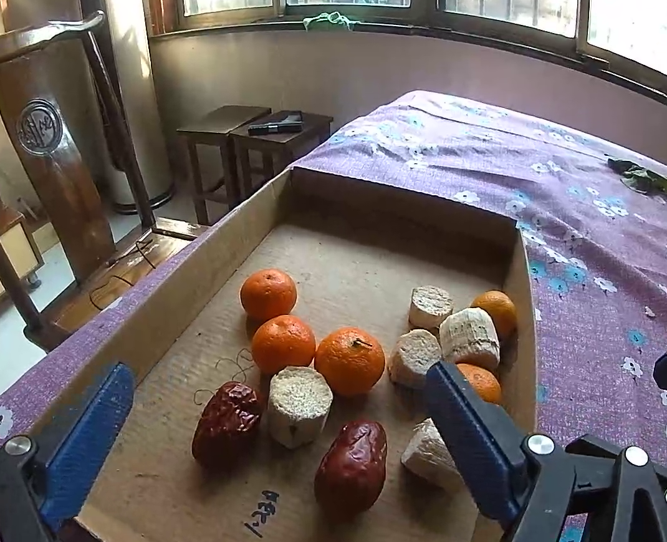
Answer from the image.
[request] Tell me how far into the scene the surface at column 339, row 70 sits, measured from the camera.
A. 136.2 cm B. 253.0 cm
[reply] A
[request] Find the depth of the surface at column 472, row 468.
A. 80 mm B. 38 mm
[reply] A
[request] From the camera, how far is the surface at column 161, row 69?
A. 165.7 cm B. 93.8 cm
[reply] A
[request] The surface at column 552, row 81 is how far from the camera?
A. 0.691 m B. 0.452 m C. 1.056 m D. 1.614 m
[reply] C
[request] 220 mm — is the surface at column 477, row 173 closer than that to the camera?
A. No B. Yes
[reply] A
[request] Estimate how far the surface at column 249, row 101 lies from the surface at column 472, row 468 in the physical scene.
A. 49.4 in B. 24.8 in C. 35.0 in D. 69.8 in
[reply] D
